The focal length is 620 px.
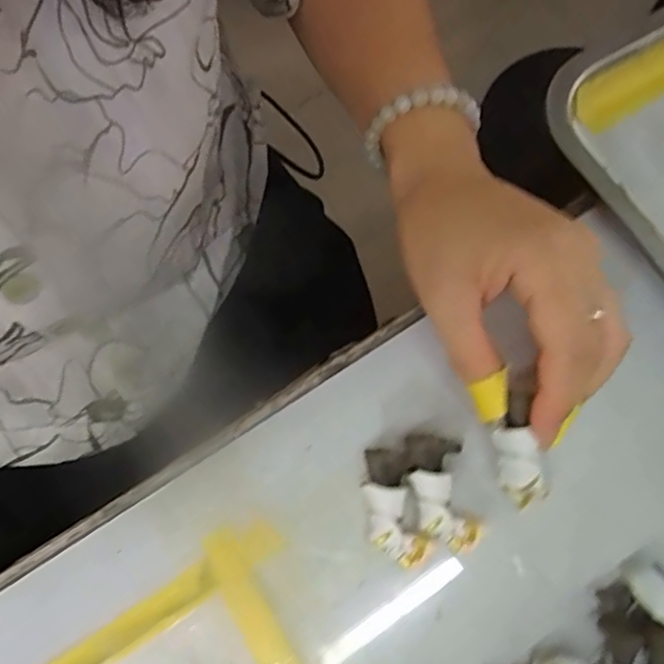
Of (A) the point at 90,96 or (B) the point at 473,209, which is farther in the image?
(B) the point at 473,209

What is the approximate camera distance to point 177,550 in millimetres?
258

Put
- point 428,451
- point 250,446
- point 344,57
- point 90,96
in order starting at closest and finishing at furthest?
point 90,96 < point 428,451 < point 250,446 < point 344,57

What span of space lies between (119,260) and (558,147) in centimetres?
21.0

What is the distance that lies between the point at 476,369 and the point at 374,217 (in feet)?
1.492

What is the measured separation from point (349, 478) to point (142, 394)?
0.126 metres

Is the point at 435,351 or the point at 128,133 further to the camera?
the point at 435,351

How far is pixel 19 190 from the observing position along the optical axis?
211 mm

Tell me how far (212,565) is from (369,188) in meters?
0.489

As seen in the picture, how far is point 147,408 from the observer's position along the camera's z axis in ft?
1.078

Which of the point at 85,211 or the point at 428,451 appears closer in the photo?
the point at 85,211

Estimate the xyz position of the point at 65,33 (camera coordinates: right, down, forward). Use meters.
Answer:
(-0.084, -0.094, 0.193)

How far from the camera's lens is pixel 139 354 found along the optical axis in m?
0.327

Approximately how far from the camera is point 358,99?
333mm

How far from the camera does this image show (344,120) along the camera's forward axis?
2.127ft

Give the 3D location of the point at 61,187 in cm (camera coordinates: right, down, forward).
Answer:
(-9.5, -5.1, 21.7)

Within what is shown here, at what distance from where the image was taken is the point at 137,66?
20.9 cm

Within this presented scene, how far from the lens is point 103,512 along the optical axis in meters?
0.273

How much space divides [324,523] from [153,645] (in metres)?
0.083

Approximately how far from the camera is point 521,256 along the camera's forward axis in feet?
0.733

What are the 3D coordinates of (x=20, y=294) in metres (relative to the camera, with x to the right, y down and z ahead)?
(-0.115, -0.014, 0.227)

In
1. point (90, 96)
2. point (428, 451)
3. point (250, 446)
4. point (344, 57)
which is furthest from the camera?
point (344, 57)

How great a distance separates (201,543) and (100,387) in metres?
0.107
